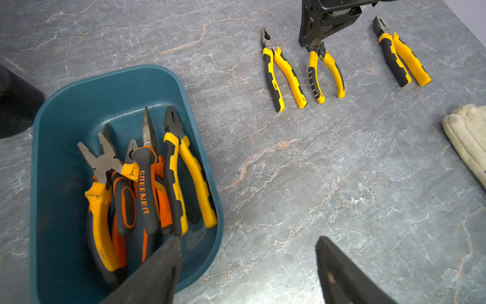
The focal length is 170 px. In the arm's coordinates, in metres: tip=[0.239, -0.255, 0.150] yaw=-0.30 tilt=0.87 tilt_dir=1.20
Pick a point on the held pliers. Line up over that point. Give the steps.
Held pliers: pixel (333, 68)
Spot straight below the gripper: (236, 235)
Gap right in the picture ≈ 0.159 m
Gap up in the picture ≈ 0.241 m
Picture right, in the arm's axes = (cos(yaw), sin(yaw)) = (cos(-0.30), sin(-0.30)) = (0.955, -0.296)
Picture up, in the arm's axes = (-sin(yaw), cos(yaw)) = (0.296, 0.955)
Move = gap right × picture right + gap up × picture up = 0.159 × (0.955, -0.296) + 0.241 × (0.296, 0.955) = (0.223, 0.183) m
Goal = tip + move = (0.239, -0.255) + (0.223, 0.183) = (0.462, -0.072) m
Length of the move = √(0.223² + 0.183²) = 0.288 m
Lined up before moving (within 0.02 m)? 0.288 ≥ 0.02, so no
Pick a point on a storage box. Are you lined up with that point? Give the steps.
Storage box: pixel (86, 113)
Spot straight below the gripper: (236, 235)
Gap right in the picture ≈ -0.210 m
Gap up in the picture ≈ 0.144 m
Picture right, in the arm's axes = (cos(yaw), sin(yaw)) = (cos(-0.30), sin(-0.30)) = (0.955, -0.296)
Picture up, in the arm's axes = (-sin(yaw), cos(yaw)) = (0.296, 0.955)
Move = gap right × picture right + gap up × picture up = -0.210 × (0.955, -0.296) + 0.144 × (0.296, 0.955) = (-0.158, 0.200) m
Goal = tip + move = (0.239, -0.255) + (-0.158, 0.200) = (0.081, -0.055) m
Length of the move = √((-0.158)² + 0.200²) = 0.255 m
Lined up (within 0.02 m)? 0.255 ≥ 0.02, so no
